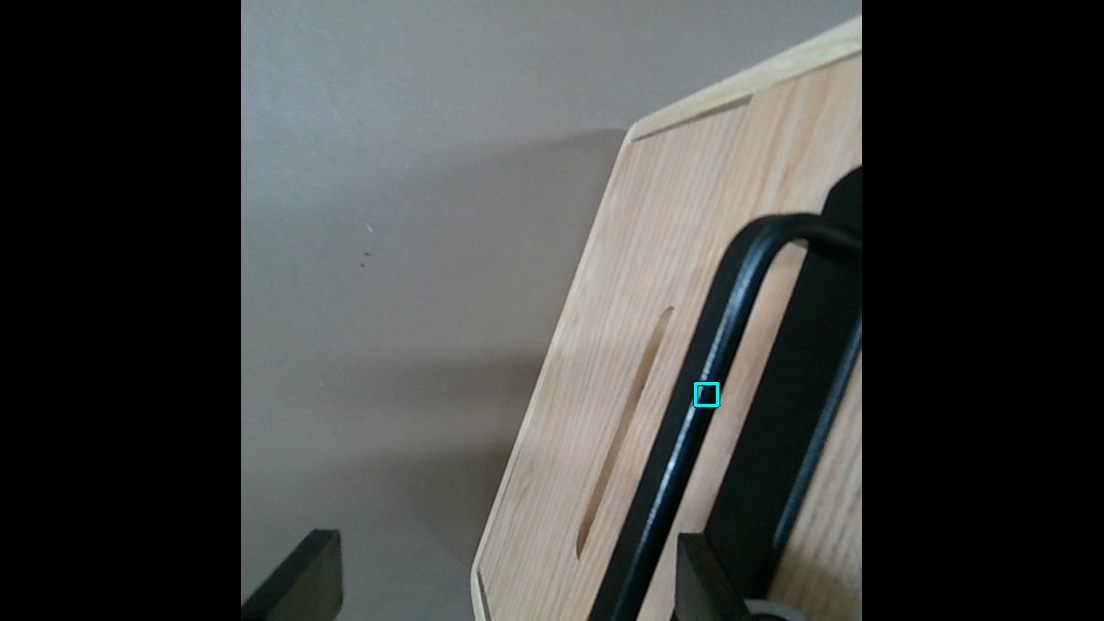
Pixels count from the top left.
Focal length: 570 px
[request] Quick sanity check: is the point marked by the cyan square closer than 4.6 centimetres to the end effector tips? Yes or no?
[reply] no
